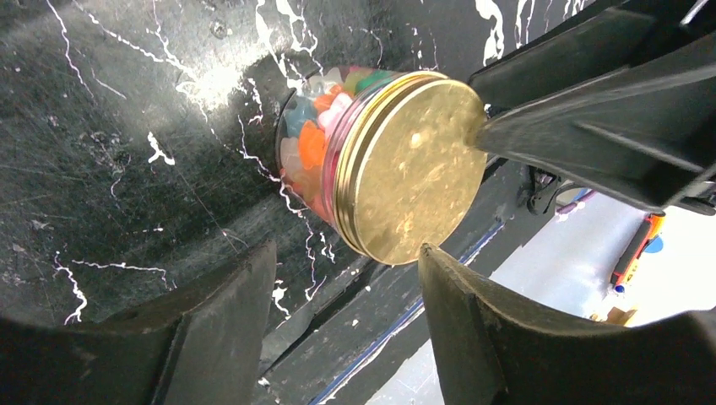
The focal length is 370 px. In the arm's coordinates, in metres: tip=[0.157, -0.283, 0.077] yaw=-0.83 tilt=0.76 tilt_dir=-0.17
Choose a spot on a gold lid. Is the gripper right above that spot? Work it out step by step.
Gold lid: pixel (409, 172)
Where the gripper would land: (340, 245)
Offset right in the image ≈ 0.026 m
Offset up in the image ≈ 0.030 m
Image right, in the arm's axes = (cos(yaw), sin(yaw)) = (cos(-0.83), sin(-0.83)) = (0.675, -0.738)
Image up, in the arm's axes = (-sin(yaw), cos(yaw)) = (0.738, 0.675)
Move = offset right × image right + offset up × image up = 0.026 × (0.675, -0.738) + 0.030 × (0.738, 0.675) = (0.040, 0.001) m
Target = tip + move = (0.157, -0.283) + (0.040, 0.001) = (0.197, -0.282) m
Distance to move = √(0.040² + 0.001²) = 0.040 m
Lined up (within 0.02 m)? 0.040 ≥ 0.02, so no
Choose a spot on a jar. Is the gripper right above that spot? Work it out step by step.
Jar: pixel (381, 168)
Where the gripper would land: (340, 245)
Offset right in the image ≈ 0.011 m
Offset up in the image ≈ 0.034 m
Image right, in the arm's axes = (cos(yaw), sin(yaw)) = (cos(-0.83), sin(-0.83)) = (0.675, -0.738)
Image up, in the arm's axes = (-sin(yaw), cos(yaw)) = (0.738, 0.675)
Move = offset right × image right + offset up × image up = 0.011 × (0.675, -0.738) + 0.034 × (0.738, 0.675) = (0.033, 0.015) m
Target = tip + move = (0.157, -0.283) + (0.033, 0.015) = (0.190, -0.268) m
Distance to move = √(0.033² + 0.015²) = 0.036 m
Lined up (within 0.02 m)? 0.036 ≥ 0.02, so no
